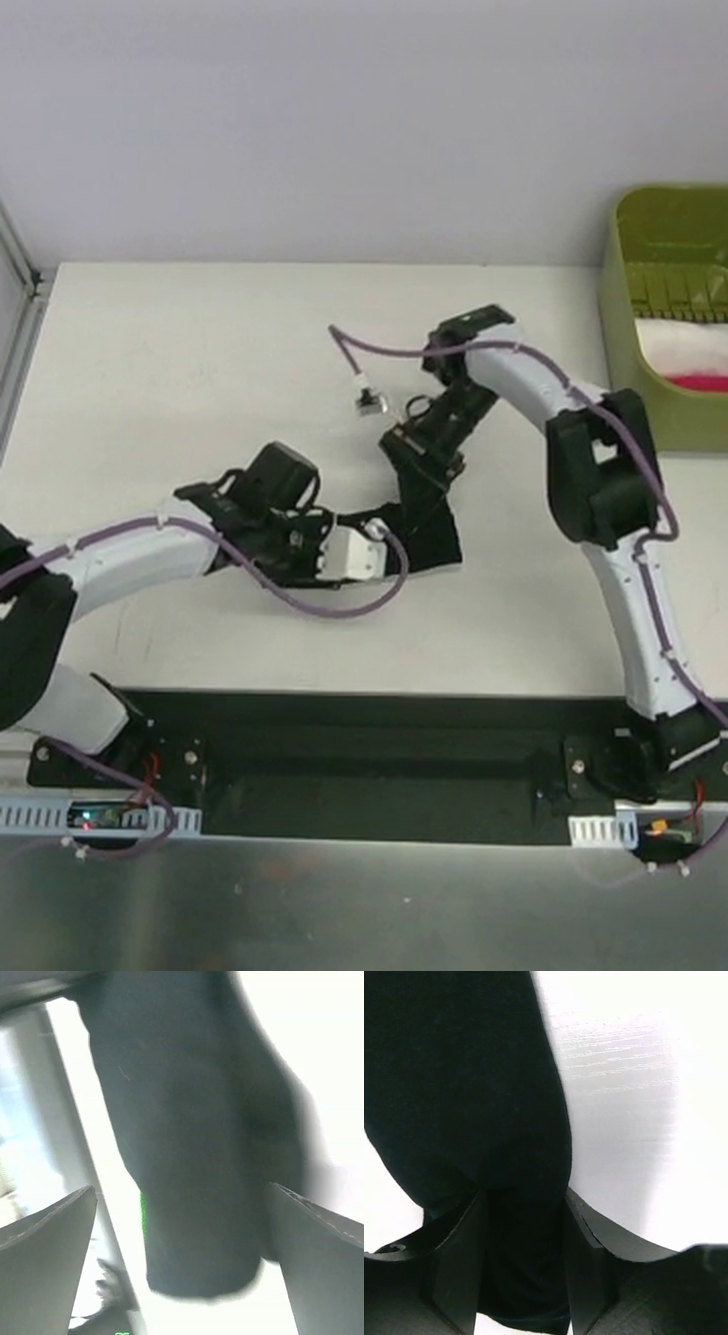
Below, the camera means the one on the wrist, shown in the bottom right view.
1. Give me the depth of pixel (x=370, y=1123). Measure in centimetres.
15.0
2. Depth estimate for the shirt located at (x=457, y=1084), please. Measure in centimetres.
13.8
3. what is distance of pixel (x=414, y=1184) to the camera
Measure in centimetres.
15.6
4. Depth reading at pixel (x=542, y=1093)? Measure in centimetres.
13.8
